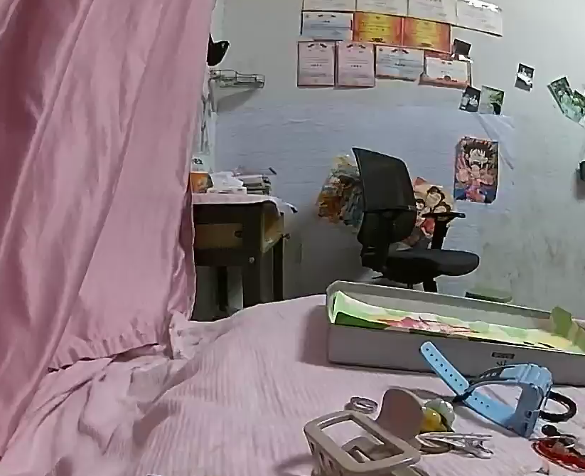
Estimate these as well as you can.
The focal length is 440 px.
Of point x=468, y=442 and the shallow grey box @ x=475, y=351, is the latter farther from the camera? True or false? true
is point x=154, y=62 closer than 20 inches to the camera
True or false? false
Depth to point x=290, y=86, please. A rough figure will do. 90 inches
Which of point x=87, y=52 or point x=448, y=146 is the shorter distance from the camera? point x=87, y=52
